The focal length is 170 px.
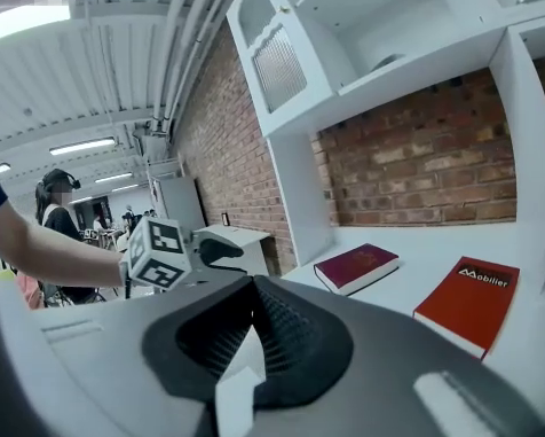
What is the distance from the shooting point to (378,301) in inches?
15.49

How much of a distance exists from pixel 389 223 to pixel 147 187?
479.3 cm

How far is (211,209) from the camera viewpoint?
2235 mm

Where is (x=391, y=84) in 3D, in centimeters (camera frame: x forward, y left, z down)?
(30.1, -29.5, -30.6)

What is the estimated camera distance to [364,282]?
454 millimetres

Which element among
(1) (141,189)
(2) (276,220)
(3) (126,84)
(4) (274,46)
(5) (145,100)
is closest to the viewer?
(4) (274,46)

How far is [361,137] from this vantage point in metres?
0.601

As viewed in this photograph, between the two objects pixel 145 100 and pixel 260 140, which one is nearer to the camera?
pixel 260 140

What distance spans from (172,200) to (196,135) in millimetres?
946

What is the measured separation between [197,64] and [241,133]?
1.146 metres

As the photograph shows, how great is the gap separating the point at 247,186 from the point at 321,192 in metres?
0.743

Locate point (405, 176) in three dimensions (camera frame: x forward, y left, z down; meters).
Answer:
(0.535, -0.482, -0.136)

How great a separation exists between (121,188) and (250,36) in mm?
4654

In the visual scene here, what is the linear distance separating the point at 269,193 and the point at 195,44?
4.982ft

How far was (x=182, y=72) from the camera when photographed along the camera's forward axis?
51.12 inches

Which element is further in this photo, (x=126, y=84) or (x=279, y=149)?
(x=126, y=84)

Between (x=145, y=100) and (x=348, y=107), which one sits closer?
(x=348, y=107)

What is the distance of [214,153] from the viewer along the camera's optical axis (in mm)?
1639

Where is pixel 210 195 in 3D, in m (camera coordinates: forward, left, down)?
(2.109, 0.797, -0.283)

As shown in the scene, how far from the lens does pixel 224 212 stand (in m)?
1.869

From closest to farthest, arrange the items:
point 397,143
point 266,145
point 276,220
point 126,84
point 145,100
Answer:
point 397,143
point 266,145
point 276,220
point 126,84
point 145,100

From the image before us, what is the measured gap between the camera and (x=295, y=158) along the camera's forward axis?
2.117 ft

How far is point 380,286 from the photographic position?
0.440 metres
